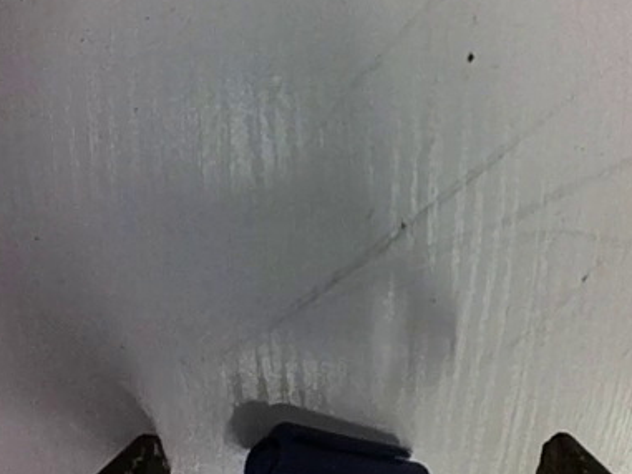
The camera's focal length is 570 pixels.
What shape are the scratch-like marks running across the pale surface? They are long, thin lines that mostly run diagonally.
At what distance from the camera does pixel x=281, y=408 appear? 10.9 centimeters
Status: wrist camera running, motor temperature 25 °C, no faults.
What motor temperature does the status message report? The status message reports a motor temperature of 25 °C.
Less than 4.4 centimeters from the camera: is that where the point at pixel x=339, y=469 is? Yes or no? no
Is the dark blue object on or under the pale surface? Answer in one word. On
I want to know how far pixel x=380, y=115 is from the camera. 9.4 centimeters
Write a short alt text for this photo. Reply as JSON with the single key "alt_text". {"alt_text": "Close view of a pale, scuffed surface with a dark blue object partly in view at the bottom edge"}
